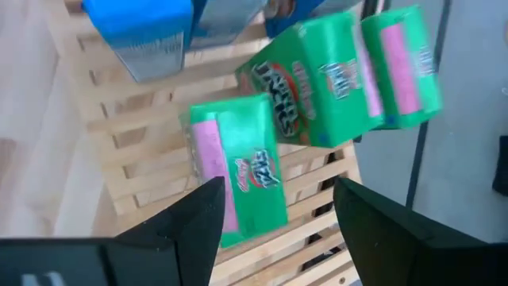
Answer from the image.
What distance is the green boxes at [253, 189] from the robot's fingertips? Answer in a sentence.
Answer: Measured at the fingertips, my distance to the green boxes at [253, 189] is 3.0 centimeters.
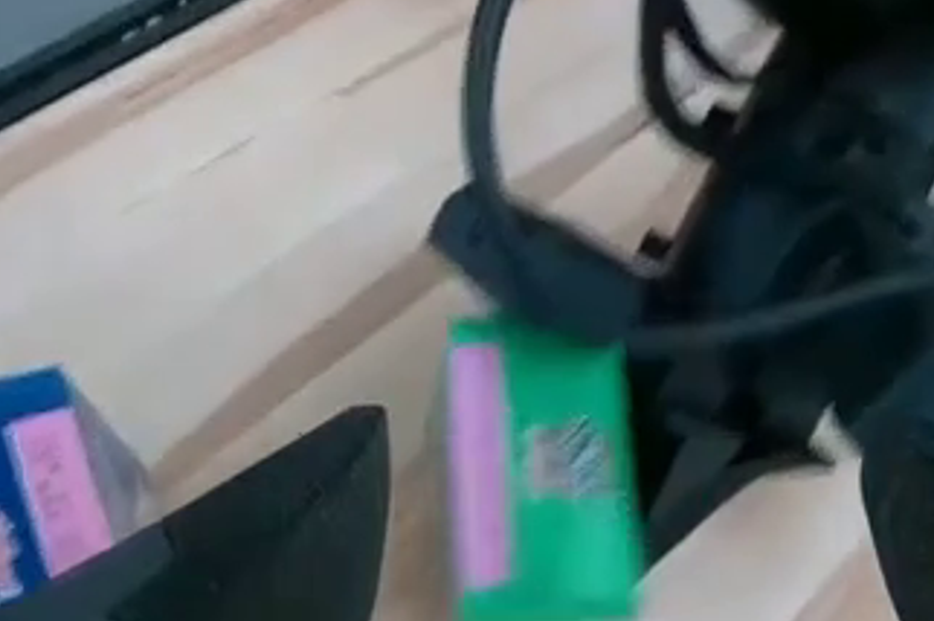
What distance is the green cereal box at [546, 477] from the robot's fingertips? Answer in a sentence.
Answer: Measured at the fingertips, my distance to the green cereal box at [546, 477] is 9.6 centimeters.
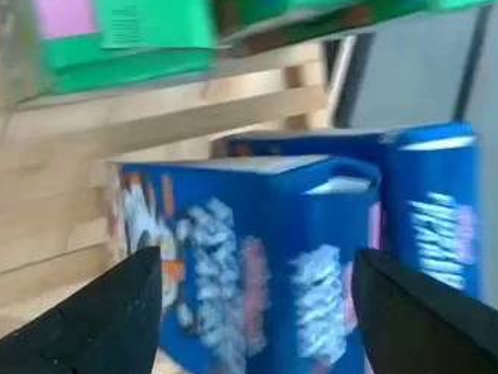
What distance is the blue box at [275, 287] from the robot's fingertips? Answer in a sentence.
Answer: Measured at the fingertips, my distance to the blue box at [275, 287] is 2.7 centimeters.
